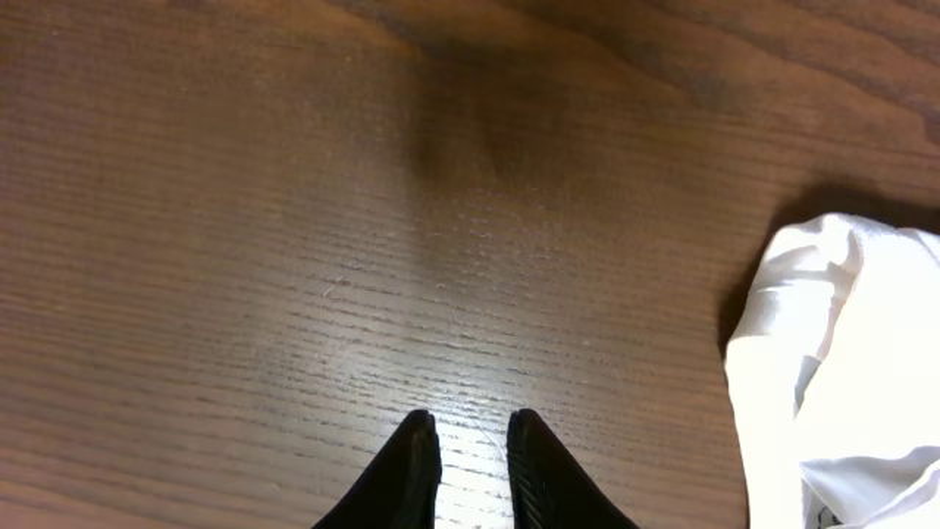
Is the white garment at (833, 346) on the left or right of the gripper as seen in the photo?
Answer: right
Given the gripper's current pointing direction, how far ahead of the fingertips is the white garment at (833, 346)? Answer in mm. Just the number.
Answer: 53
